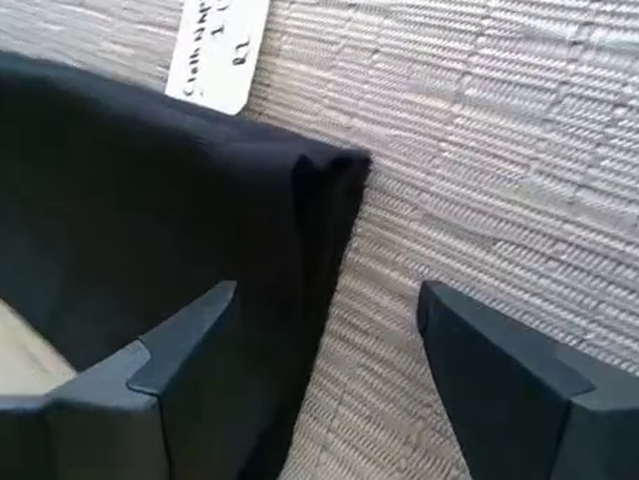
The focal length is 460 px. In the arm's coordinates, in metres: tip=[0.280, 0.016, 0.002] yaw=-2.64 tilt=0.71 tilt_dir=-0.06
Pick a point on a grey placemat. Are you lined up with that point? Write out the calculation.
Grey placemat: at (521, 124)
Where the gripper would land, going straight down: (365, 294)
Gap right in the image ≈ 0.037 m
Gap up in the image ≈ 0.040 m
Image right, in the arm's axes = (cos(yaw), sin(yaw)) = (cos(-2.64), sin(-2.64)) = (-0.877, -0.481)
Image up, in the arm's axes = (-sin(yaw), cos(yaw)) = (0.481, -0.877)
Move = gap right × image right + gap up × image up = 0.037 × (-0.877, -0.481) + 0.040 × (0.481, -0.877) = (-0.013, -0.053) m
New position = tip + move = (0.280, 0.016) + (-0.013, -0.053) = (0.267, -0.037) m
Distance to move = √((-0.013)² + (-0.053)²) = 0.055 m
Lined up (within 0.02 m)? 0.055 ≥ 0.02, so no
